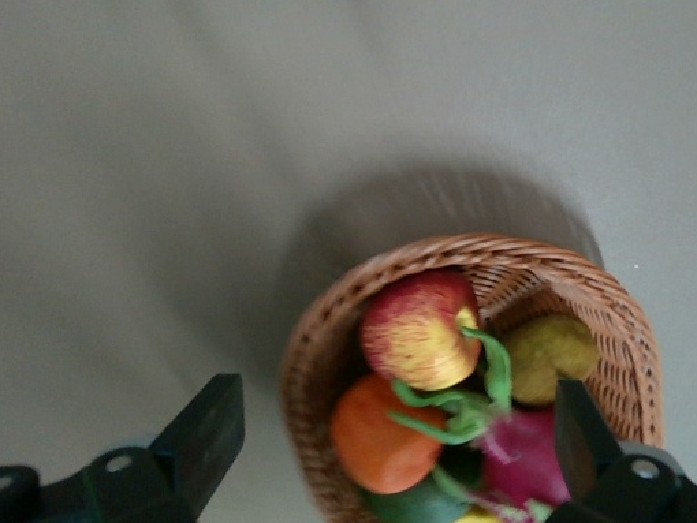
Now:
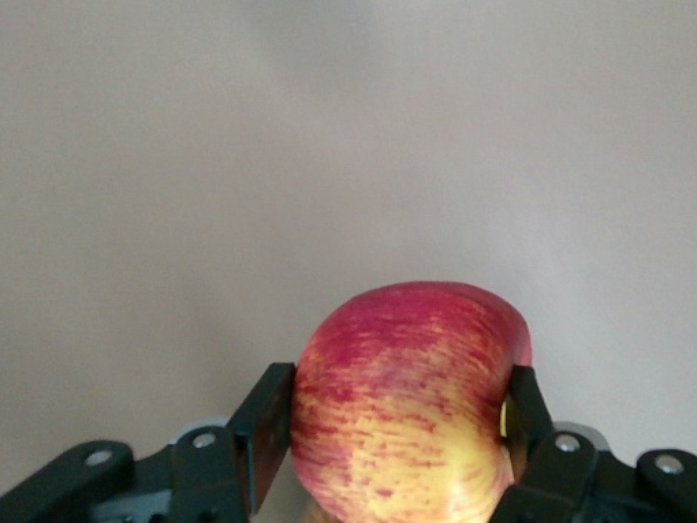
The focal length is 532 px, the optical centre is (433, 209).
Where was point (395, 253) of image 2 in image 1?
[397, 7]
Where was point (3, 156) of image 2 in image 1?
out of view
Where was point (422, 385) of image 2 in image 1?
moved
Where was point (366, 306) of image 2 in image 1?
moved
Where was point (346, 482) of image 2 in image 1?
moved
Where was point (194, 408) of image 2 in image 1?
[148, 243]
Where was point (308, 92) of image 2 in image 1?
out of view
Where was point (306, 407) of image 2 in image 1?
moved
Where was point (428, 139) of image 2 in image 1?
out of view
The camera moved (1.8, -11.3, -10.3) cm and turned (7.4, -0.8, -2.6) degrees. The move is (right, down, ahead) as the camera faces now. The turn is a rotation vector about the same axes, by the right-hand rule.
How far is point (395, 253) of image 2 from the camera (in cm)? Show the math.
Match in image 1: (397, 7)
Lens distortion: small
With the camera's turn undone = (397, 7) rotated by (-7.4, 0.8, 2.6) degrees = (413, 81)
Shift in y = 81 - 253 = -172 px
Pixels from centre = 81 - 209 = -128 px
Depth = (focal length * move down - pixels from centre * move ahead) / shift = (532 * (-11.3) - (-128) * (-10.3)) / (-172) = (-6011.6 - 1318.4) / (-172) = -7330 / (-172) = 42.6 cm
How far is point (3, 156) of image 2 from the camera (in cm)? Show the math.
Match in image 1: out of view, so can't triangulate
Estimated depth ~ 39.5 cm
